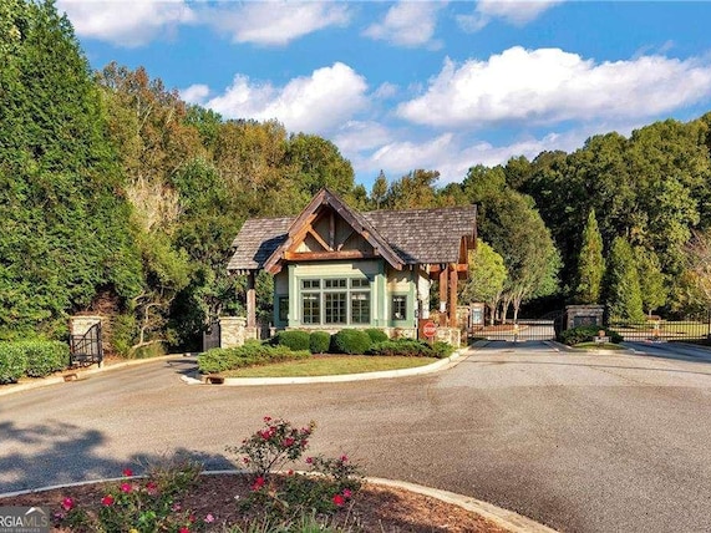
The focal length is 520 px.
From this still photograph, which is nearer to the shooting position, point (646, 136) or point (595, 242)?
point (595, 242)

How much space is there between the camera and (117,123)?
32.3 meters

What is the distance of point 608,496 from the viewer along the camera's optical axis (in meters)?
5.40

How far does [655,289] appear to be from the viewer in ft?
139

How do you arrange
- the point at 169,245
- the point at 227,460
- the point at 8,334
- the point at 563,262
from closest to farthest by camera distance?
1. the point at 227,460
2. the point at 8,334
3. the point at 169,245
4. the point at 563,262

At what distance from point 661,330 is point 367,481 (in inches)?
1454

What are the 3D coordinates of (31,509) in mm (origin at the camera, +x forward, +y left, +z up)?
(4724, 2900, -2182)

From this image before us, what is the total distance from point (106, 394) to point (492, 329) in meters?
32.7

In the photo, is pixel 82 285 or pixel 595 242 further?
pixel 595 242

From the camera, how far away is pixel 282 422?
5604 mm

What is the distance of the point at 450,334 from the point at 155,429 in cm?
1363

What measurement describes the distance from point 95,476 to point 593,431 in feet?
23.1

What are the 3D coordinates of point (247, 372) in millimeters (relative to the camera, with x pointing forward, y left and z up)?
(14652, 3039, -2991)

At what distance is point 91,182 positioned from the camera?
814 inches

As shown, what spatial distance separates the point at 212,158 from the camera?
4492 centimetres

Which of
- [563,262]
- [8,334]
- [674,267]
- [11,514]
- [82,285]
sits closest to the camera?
[11,514]

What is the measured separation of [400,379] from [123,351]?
14572 millimetres

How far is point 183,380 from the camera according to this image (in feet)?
48.7

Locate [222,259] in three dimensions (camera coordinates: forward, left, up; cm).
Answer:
(2882, 734, 38)

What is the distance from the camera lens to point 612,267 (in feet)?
143

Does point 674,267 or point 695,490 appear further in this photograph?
point 674,267

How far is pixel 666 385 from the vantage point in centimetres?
1182

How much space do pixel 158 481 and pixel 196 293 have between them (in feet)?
76.4
